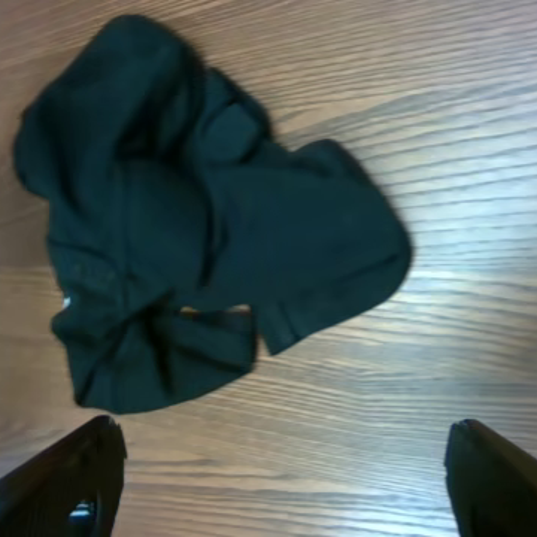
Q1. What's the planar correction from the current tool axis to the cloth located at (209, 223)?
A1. 0.059m left / 0.053m down

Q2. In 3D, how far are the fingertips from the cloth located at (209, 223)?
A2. 0.290m

